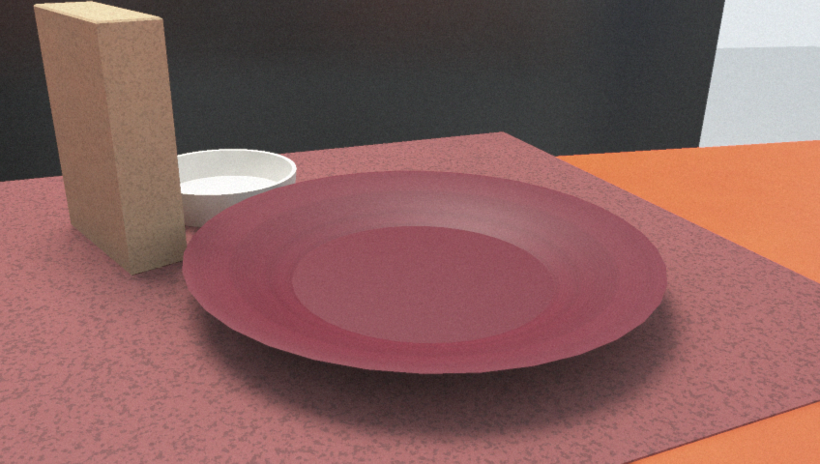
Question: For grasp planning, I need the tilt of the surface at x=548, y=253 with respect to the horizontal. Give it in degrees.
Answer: 23

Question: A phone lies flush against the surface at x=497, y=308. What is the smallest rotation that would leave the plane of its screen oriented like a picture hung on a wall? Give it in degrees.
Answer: 90

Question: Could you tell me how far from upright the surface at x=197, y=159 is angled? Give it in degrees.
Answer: 6

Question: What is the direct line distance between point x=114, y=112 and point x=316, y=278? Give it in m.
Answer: 0.099

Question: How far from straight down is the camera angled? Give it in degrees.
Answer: 67

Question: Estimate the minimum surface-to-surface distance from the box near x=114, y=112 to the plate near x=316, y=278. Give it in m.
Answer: 0.010

